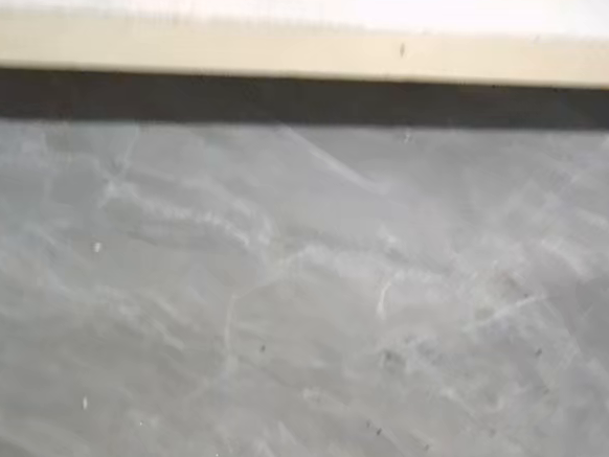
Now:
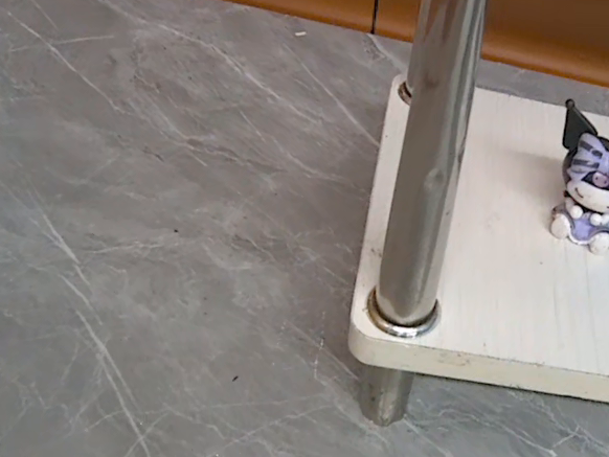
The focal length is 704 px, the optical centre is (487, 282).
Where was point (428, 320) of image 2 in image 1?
out of view
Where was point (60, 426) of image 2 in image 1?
out of view
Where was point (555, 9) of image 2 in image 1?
out of view
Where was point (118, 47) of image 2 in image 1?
out of view
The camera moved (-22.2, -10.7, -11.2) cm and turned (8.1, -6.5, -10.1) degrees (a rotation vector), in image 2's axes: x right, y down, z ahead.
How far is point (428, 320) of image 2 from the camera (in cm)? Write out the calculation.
Match in image 1: out of view, so can't triangulate
Estimated depth ≈ 29.1 cm
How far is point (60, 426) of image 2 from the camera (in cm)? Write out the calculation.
Match in image 1: out of view, so can't triangulate
Estimated depth ≈ 29.5 cm
